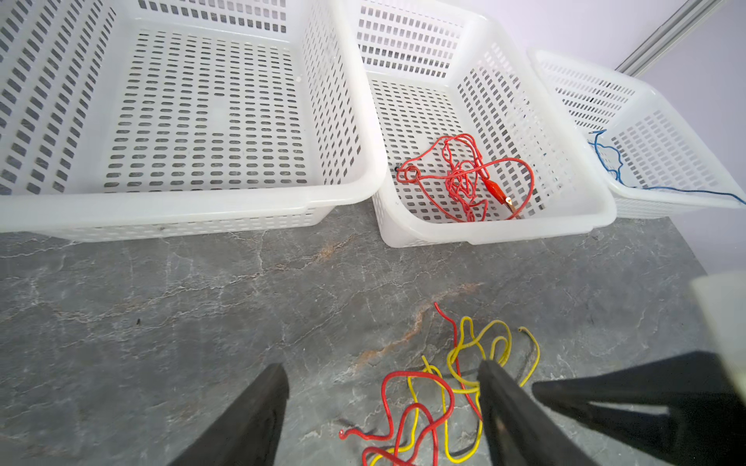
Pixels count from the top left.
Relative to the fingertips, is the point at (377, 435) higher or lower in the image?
lower
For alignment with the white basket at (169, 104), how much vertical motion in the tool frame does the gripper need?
up by 0.074 m
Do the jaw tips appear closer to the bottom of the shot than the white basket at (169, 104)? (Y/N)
Y
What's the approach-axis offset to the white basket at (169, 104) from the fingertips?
0.244 m
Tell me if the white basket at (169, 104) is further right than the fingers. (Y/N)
N
